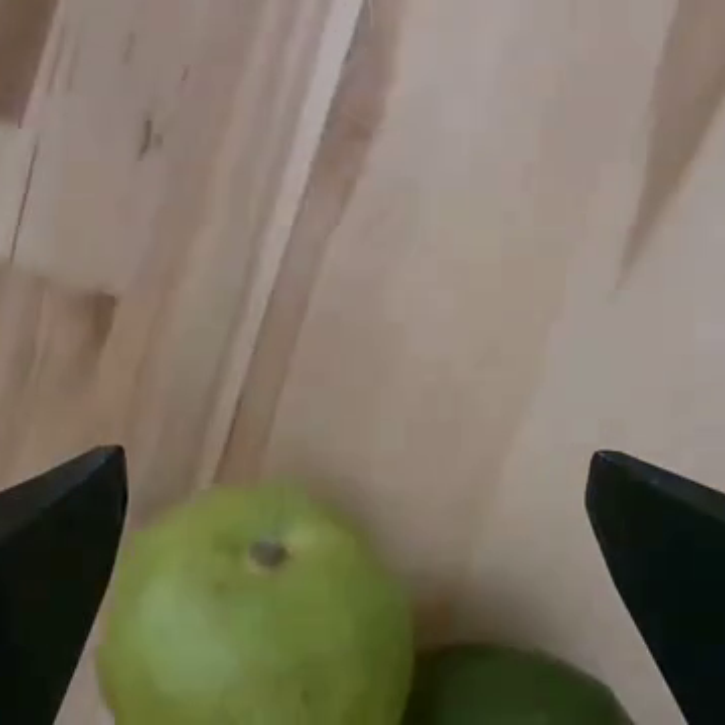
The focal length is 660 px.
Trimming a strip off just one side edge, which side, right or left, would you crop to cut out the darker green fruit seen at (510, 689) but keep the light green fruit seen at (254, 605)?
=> Right
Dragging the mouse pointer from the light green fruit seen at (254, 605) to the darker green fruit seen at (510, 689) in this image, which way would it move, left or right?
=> Right
